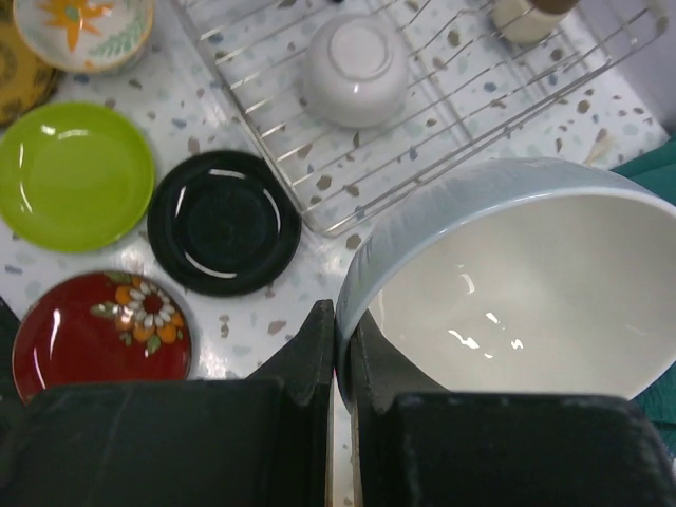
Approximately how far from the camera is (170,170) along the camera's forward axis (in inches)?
16.95

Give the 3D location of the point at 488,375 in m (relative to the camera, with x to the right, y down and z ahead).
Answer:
(0.059, 0.048, 0.172)

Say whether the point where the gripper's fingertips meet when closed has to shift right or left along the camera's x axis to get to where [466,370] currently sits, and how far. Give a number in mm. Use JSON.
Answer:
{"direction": "right", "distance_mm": 51}

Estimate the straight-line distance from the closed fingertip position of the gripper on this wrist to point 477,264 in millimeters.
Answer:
60

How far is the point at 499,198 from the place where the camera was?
9.9cm

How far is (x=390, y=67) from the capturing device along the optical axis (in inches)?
15.52

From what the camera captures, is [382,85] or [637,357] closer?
[637,357]

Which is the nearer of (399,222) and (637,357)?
(399,222)

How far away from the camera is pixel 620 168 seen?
0.479m

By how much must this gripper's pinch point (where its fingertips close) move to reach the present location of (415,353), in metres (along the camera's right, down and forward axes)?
(0.030, 0.020, 0.020)

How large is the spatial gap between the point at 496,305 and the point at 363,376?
0.109m

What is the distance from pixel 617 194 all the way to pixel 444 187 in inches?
1.64

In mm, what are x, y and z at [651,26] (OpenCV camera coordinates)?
(354, -270, 477)

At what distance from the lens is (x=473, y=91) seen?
482 millimetres

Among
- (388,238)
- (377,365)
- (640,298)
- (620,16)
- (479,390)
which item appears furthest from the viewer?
(620,16)

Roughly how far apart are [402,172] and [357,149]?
0.185 feet

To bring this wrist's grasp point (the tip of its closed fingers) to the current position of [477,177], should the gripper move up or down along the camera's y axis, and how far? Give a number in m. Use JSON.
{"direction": "up", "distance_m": 0.040}

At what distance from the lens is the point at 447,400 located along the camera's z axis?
0.033 metres

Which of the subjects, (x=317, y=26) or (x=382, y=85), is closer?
(x=382, y=85)

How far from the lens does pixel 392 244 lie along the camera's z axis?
0.110 meters

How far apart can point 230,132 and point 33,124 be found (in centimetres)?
18.9

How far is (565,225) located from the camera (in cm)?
15.0

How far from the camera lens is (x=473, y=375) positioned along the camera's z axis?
0.172 meters

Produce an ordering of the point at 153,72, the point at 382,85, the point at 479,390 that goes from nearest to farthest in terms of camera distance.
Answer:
the point at 479,390, the point at 382,85, the point at 153,72

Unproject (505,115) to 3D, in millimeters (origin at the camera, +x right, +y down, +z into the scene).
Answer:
(187, -169, 485)

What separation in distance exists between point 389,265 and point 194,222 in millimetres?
361
